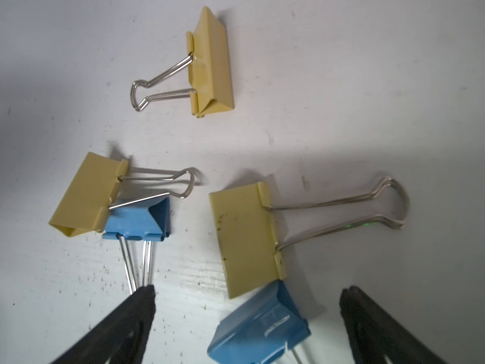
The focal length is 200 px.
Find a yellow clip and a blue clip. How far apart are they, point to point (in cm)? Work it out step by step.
Yellow clip: at (82, 213), depth ≈ 12.4 cm
Blue clip: at (139, 221), depth ≈ 13.4 cm
Offset across the image ≈ 3.0 cm
Depth offset = 13.4 − 12.4 = 1.0 cm
Total distance = √(offset across the image² + depth offset²) = √(3.0² + 1.0²) = 3.2 cm
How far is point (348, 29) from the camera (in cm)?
11.0
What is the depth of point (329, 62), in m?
0.112
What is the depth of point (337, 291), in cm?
10.8
